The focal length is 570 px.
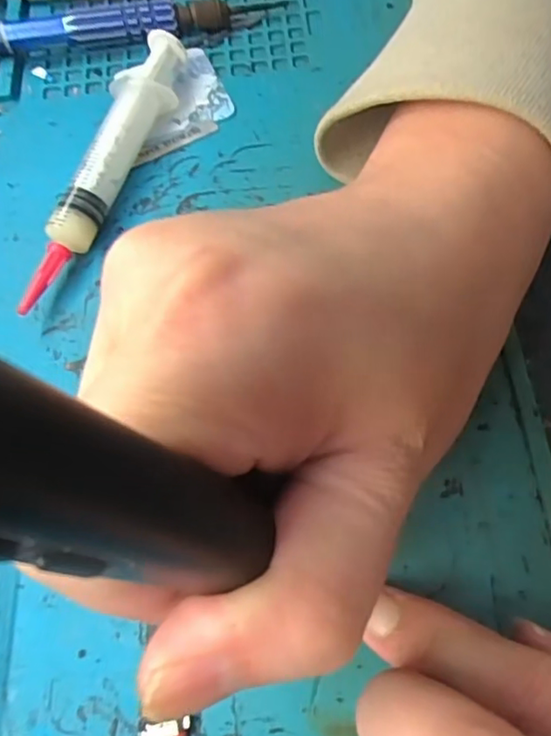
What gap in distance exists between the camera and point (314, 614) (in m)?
0.086

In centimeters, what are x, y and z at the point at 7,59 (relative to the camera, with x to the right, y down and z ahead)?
(-9.9, -11.6, 23.3)

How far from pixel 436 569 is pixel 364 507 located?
0.061 meters

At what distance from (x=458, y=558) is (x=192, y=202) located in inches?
5.64

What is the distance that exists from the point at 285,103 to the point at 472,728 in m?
0.203

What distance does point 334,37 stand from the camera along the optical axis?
0.742ft

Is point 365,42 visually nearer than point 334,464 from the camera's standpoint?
No

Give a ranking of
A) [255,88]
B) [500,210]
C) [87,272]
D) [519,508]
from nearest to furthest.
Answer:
[500,210]
[519,508]
[87,272]
[255,88]

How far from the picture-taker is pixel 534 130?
0.128 meters

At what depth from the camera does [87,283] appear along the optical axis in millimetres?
194

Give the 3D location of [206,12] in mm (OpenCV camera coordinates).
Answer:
(-25, -138, 231)

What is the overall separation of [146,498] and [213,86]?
19.4 centimetres

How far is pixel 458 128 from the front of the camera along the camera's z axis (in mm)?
134

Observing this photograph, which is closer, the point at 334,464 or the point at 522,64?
the point at 334,464

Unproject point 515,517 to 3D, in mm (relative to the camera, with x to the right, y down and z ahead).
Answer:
(64, 40, 145)

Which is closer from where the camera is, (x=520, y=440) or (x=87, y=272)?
(x=520, y=440)

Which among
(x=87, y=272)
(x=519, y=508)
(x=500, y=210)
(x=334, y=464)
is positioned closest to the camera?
(x=334, y=464)

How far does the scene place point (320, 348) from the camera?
8.8cm

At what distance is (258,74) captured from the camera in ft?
0.731

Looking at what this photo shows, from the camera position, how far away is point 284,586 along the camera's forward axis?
3.43 inches

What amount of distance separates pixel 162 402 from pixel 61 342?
115 mm

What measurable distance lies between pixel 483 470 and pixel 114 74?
0.204m

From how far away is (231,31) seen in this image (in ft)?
0.768
